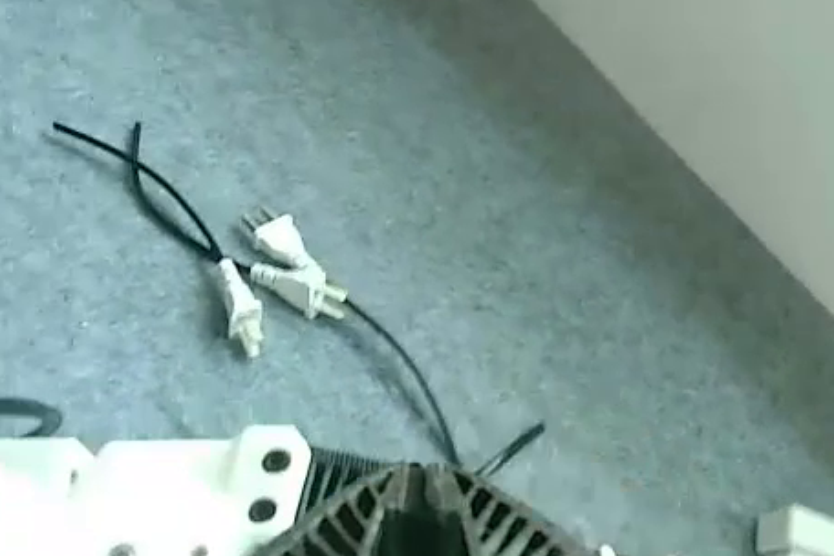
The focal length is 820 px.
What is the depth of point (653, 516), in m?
0.411
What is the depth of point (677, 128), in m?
0.587
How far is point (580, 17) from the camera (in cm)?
62.2
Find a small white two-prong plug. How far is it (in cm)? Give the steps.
Pixel: (244, 308)
Endpoints: (236, 267), (250, 358)
Span in pixels = sqrt((250 - 236)**2 + (358 - 267)**2) = 92 px
Actual span ~ 4.6 cm
Distance from the camera = focal length * actual span / span in pixels = 820 * 4.6 / 92 = 41.0 cm
